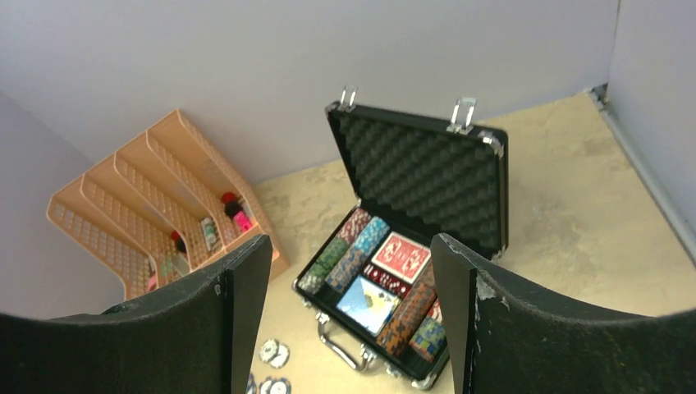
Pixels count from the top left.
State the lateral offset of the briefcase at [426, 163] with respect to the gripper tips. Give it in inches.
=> To line the gripper up with the briefcase, it needs to move 4.0 in right.
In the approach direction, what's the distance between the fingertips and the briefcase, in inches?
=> Depth-wise, along the approach, the briefcase lies in front of the fingers by 10.7 in.
